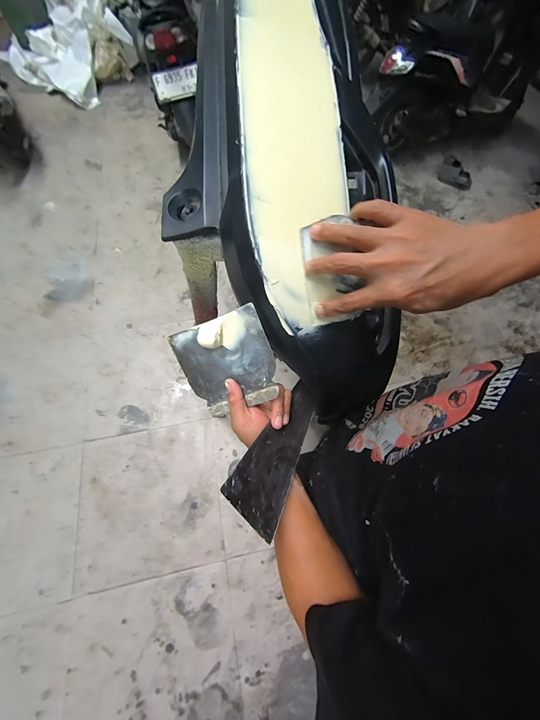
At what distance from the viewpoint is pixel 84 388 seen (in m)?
1.375

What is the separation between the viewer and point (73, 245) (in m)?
1.781

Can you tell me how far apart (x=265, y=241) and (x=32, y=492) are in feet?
5.002

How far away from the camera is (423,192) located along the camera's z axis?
7.057 feet

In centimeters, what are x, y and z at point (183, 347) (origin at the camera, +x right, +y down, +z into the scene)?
(-10.7, -1.5, 33.3)

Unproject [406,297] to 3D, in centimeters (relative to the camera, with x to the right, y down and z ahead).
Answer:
(11.5, -5.3, 22.8)

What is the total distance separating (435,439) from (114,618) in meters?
1.397

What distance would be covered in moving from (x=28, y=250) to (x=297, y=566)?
90.35 inches

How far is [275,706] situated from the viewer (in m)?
0.980

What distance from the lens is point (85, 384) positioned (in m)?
1.385

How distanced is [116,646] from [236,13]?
5.540 feet

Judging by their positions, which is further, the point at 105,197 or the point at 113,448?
the point at 105,197

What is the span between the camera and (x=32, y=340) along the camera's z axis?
1464 millimetres

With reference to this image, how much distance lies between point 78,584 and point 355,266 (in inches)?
58.88

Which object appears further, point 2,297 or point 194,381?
point 2,297

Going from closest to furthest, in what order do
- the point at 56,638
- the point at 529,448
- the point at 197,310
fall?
the point at 529,448, the point at 197,310, the point at 56,638

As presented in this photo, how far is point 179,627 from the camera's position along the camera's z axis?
1026mm

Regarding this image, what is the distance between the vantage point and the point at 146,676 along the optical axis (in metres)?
0.985

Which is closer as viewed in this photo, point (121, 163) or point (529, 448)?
point (529, 448)

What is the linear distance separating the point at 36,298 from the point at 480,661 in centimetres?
210.3

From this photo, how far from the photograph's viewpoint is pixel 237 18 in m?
0.321

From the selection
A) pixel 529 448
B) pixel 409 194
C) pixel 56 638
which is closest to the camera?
pixel 529 448

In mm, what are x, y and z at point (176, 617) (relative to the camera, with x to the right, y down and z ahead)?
(-359, 990, 1042)
